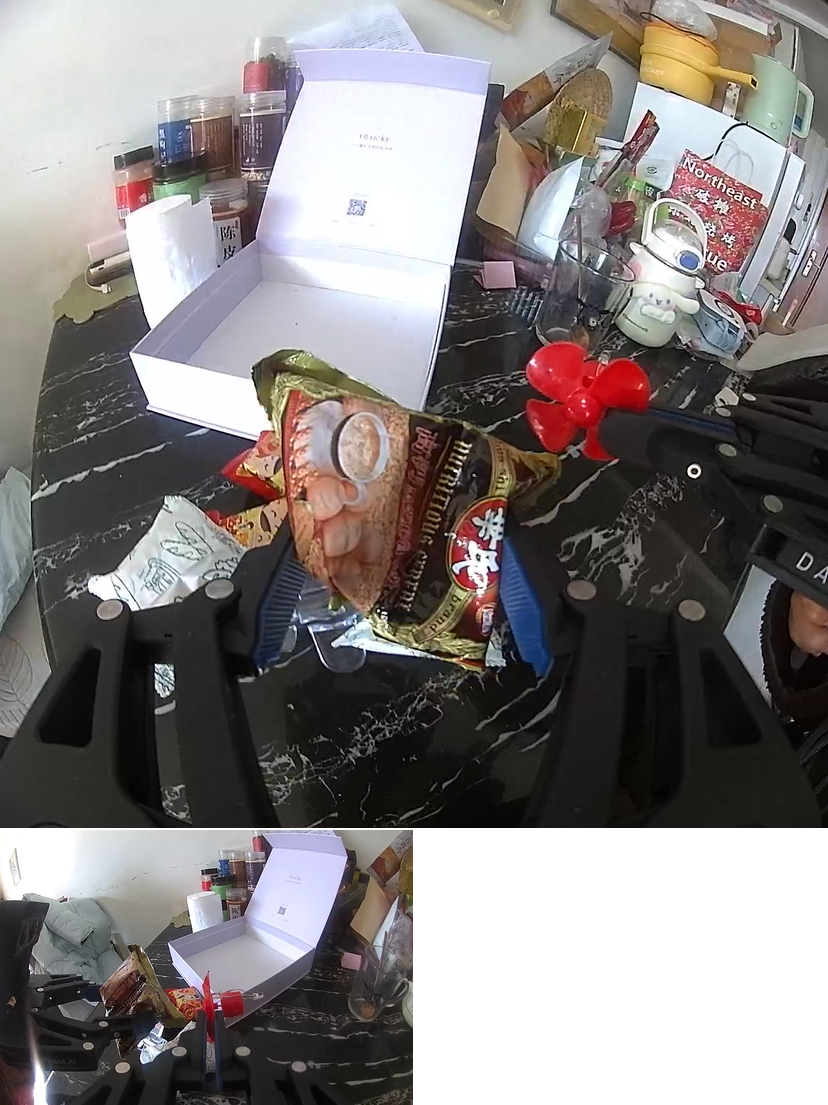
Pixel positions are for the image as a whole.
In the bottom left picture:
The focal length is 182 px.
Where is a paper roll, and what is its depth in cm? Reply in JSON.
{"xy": [204, 911], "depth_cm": 43.3}
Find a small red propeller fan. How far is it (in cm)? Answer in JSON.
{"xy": [225, 1000], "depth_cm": 13.4}
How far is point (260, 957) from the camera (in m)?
0.404
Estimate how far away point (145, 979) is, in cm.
15.3
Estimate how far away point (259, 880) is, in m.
0.439
